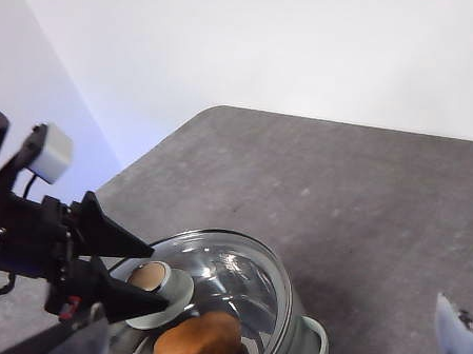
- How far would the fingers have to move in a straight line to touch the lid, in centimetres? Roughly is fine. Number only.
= 40
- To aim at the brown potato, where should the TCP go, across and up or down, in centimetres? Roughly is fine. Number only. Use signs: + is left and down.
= (8, 21)
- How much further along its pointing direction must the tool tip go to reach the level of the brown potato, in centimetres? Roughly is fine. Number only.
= 28
